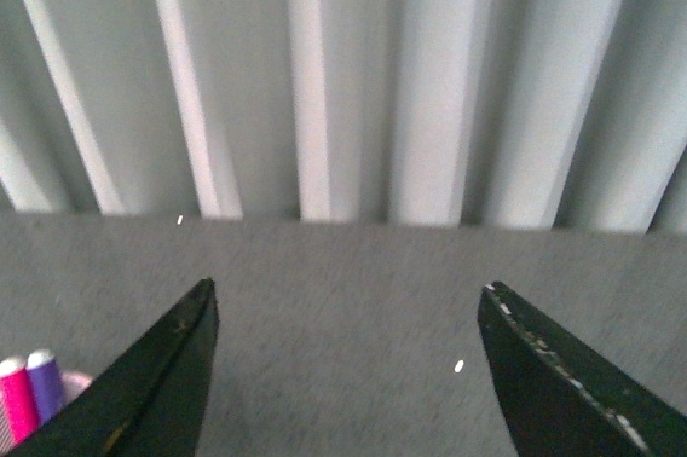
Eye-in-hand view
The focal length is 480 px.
Would you disagree or agree with calling it a mistake to say the purple pen at (42, 368) is right of the gripper from the camera's view? agree
Would a gripper entering from the left border of the photo reach the purple pen at (42, 368) sooner than one entering from the right border? yes
To shove the pink pen at (13, 382) toward the middle of the image, which side of it do you press on, left or right? left
To measure how far the pink pen at (13, 382) is from the gripper, holding the tape's zero end at the pink pen at (13, 382), which way would the tape run as seen from the camera, left or right? right
